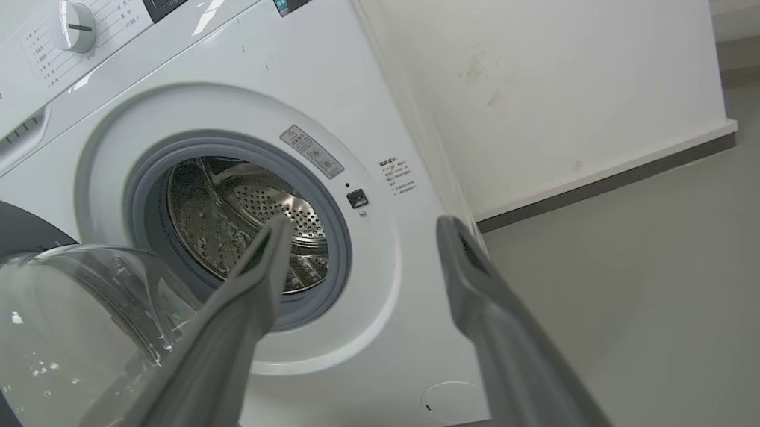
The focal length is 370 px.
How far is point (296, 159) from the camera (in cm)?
46.6
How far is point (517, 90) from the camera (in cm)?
92.7
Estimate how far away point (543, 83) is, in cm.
90.9
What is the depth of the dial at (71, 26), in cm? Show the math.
Real size ≈ 5.5 cm
Edge pixels: (65, 50), (77, 3)
Apparent size = √((77 − 65)² + (50 − 3)²) = 49 px
Distance from the camera = focal length × real size ÷ apparent size = 370 × 5.5 ÷ 49 = 41.5 cm
